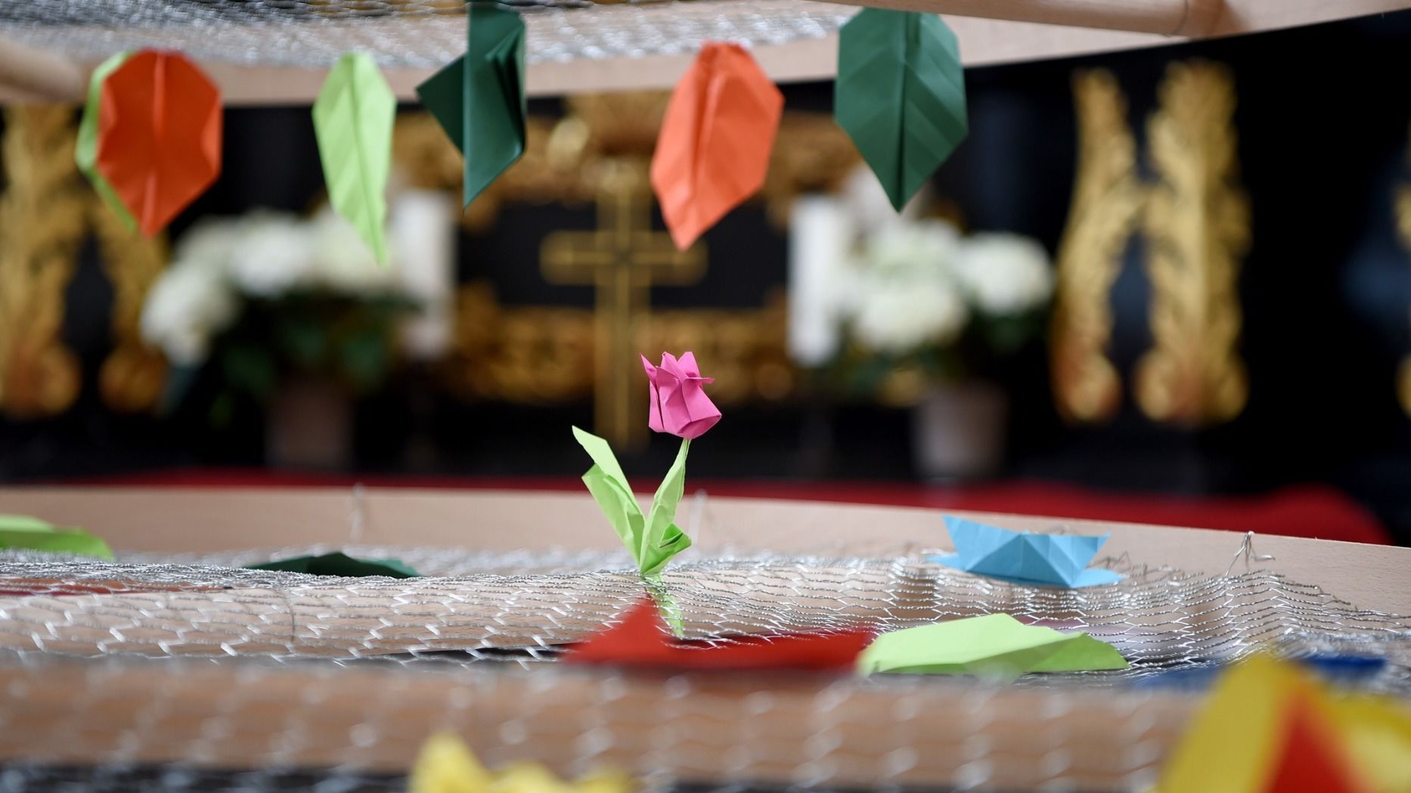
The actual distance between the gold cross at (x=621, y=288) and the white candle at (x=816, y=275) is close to 1 ft.
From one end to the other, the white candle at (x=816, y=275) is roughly 1 ft.
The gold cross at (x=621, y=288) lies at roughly 10 ft from the camera.
